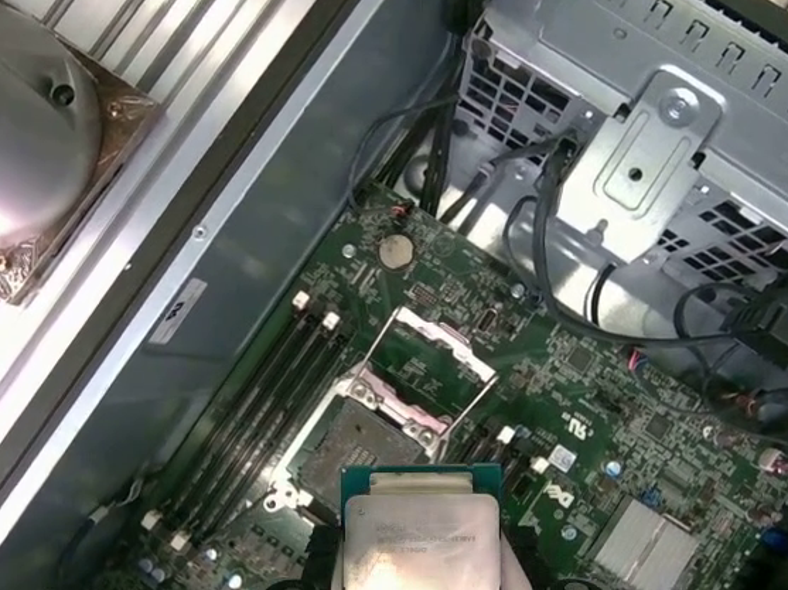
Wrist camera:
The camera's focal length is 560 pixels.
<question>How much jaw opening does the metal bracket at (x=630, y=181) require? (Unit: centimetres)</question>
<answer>That'd be about 4.8 centimetres.</answer>
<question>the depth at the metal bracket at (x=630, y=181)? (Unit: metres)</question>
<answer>I'd estimate 0.247 metres.</answer>
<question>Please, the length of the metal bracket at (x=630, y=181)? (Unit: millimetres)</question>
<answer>That's around 84 millimetres.</answer>
